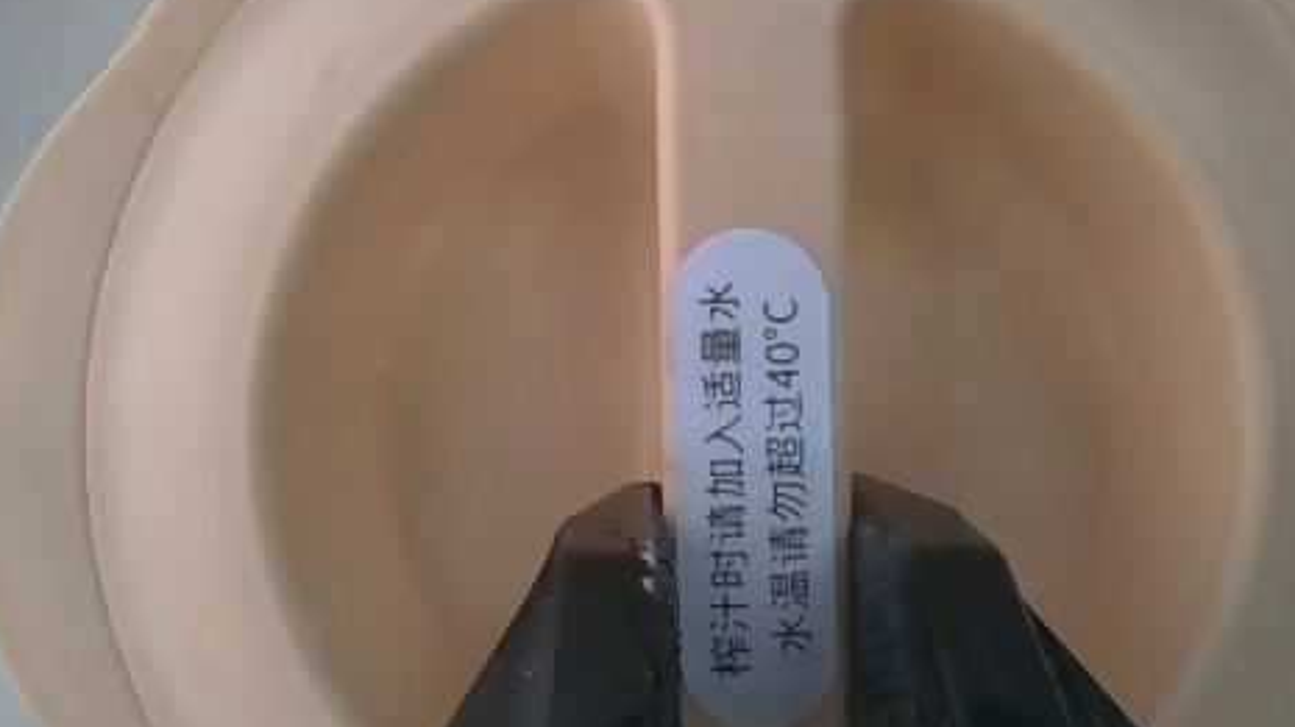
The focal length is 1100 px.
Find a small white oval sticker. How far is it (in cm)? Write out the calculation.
Position in the image: (750, 299)
Edge pixels: (676, 483), (832, 477)
Size in pixels = √((832 - 676)² + (483 - 477)²) = 156 px
Actual size ≈ 1.2 cm
Depth = focal length · actual size / size in pixels = 1100 · 1.2 / 156 = 8.5 cm
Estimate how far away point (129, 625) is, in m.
0.101
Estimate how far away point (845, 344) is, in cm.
9.0
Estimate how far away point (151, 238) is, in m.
0.104
